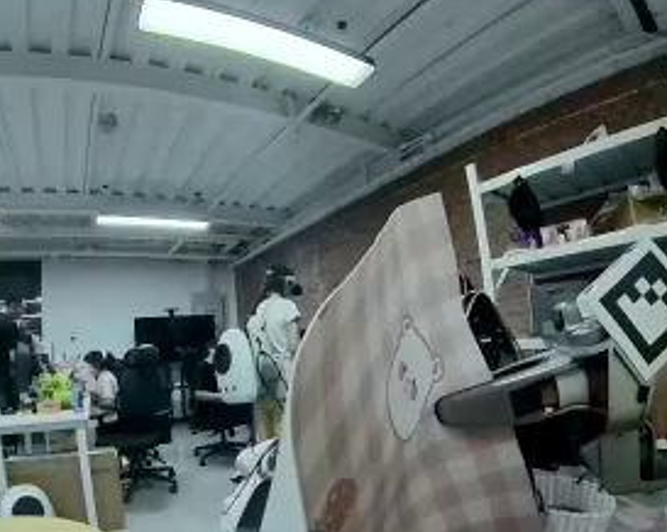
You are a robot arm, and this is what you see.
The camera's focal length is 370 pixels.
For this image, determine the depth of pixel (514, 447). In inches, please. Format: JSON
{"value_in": 9.2}
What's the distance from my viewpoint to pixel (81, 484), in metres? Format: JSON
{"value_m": 1.537}
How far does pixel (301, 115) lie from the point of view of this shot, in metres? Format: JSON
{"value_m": 2.720}
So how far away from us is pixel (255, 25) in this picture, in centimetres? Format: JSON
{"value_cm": 157.4}
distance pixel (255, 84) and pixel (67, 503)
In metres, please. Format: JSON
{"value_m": 3.028}
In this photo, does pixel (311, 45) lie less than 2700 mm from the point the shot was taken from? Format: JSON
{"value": true}
